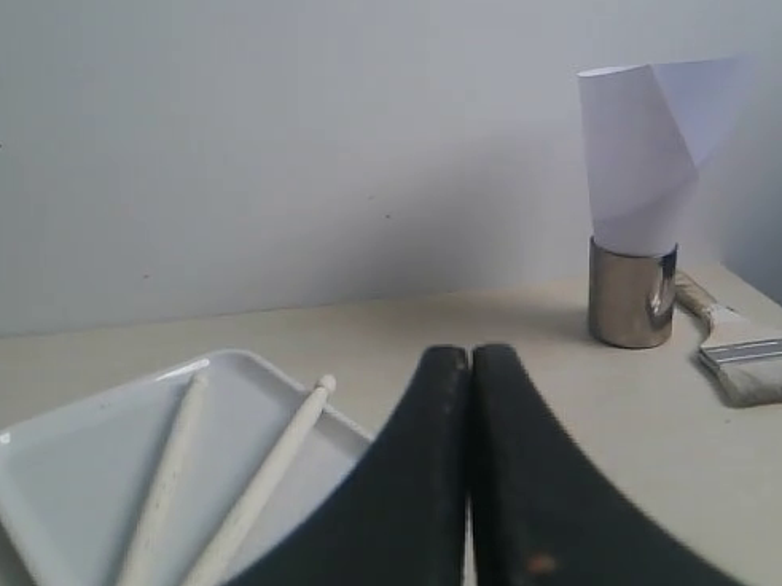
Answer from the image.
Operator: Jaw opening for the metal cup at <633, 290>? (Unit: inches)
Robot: I'd say 2.7 inches.
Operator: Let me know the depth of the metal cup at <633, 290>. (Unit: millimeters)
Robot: Approximately 609 millimeters.
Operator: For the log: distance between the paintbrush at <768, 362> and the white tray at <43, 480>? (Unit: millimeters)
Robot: About 491 millimeters.
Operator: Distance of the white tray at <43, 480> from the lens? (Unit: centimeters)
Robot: I'd say 48.1 centimeters.
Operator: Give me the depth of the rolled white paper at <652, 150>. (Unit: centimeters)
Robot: Somewhere near 54.4 centimeters.
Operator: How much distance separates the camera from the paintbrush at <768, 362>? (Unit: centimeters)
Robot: Depth: 58.0 centimeters.
